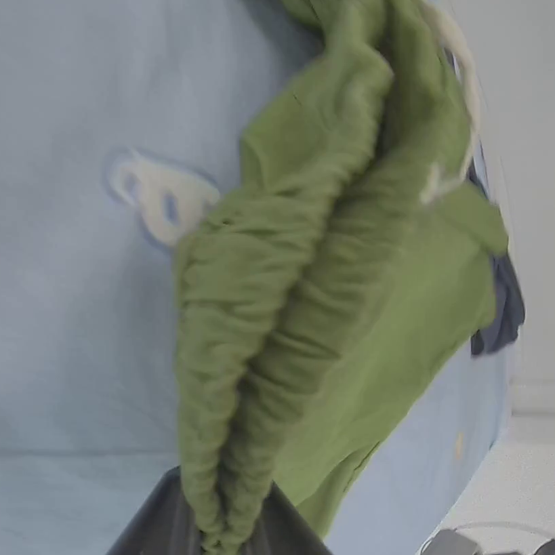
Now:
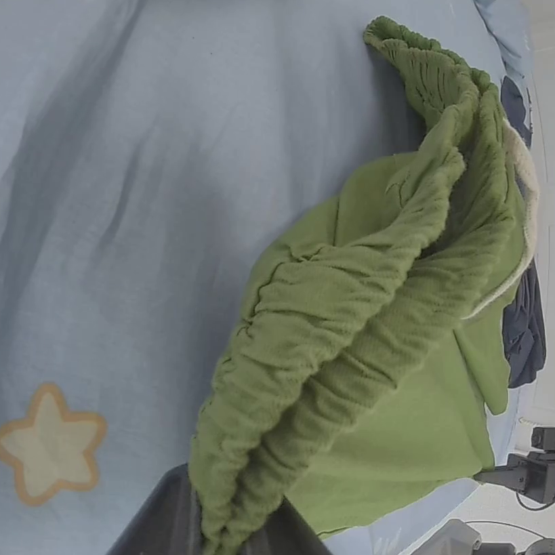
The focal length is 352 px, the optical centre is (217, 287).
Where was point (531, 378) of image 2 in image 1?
[512, 337]
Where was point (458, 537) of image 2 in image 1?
out of view
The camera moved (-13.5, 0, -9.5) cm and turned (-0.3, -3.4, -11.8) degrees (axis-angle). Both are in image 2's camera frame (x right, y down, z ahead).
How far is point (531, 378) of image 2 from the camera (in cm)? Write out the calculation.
In image 1: (512, 337)
Lens distortion: too large to triangulate
Depth by eye ≈ 51.7 cm
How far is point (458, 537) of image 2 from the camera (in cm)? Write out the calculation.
In image 1: out of view, so can't triangulate
Depth by eye ≈ 40.5 cm
